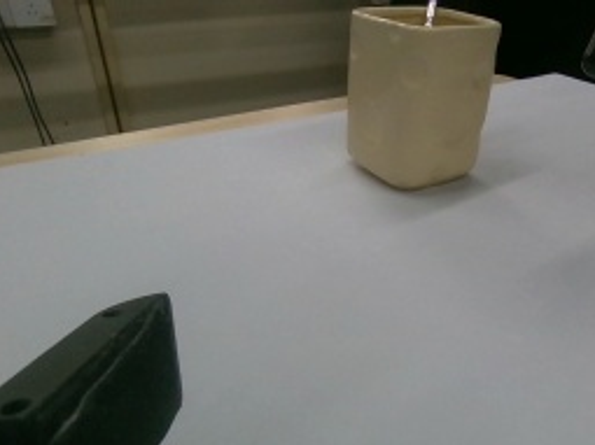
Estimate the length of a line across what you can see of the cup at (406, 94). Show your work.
Actual size ≈ 9.7 cm
Endpoints: (348, 91), (488, 99)
Apparent size = sqrt((488 - 348)^2 + (99 - 91)^2) = 140 px
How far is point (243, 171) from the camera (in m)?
0.38
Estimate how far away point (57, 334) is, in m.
0.23
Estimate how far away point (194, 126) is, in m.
0.51
